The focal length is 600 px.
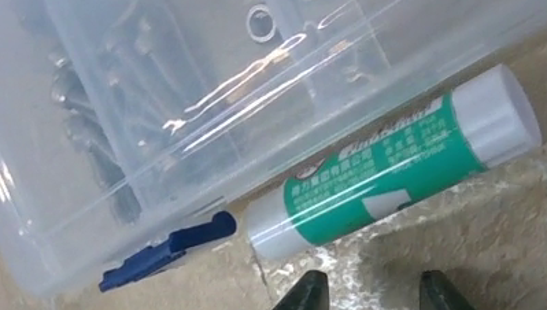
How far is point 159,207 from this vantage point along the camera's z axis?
137 mm

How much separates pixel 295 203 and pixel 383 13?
49 mm

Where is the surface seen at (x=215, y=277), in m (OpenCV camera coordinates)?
(-0.017, 0.038, 0.185)

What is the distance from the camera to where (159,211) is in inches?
5.37

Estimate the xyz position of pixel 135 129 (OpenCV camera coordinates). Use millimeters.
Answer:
(-31, -5, 145)

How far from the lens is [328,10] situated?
0.151m

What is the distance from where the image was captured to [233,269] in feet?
0.594

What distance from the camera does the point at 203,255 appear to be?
0.616ft

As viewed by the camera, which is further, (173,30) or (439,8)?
(173,30)

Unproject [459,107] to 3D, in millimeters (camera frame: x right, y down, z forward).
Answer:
(36, -9, 112)

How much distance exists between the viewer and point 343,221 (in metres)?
0.131

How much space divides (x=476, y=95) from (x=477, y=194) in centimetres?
3.5

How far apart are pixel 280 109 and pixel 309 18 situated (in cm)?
4.3

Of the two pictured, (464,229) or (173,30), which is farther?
(173,30)

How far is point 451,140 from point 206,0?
3.39 inches

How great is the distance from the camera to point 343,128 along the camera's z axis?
11.6 cm

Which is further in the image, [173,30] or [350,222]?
[173,30]

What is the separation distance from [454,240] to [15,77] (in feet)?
0.379

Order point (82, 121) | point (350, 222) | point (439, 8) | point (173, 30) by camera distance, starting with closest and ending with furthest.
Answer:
point (439, 8)
point (350, 222)
point (82, 121)
point (173, 30)

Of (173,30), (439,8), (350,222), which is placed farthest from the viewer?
(173,30)

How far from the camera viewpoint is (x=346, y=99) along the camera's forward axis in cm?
11.2

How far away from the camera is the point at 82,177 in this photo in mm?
152
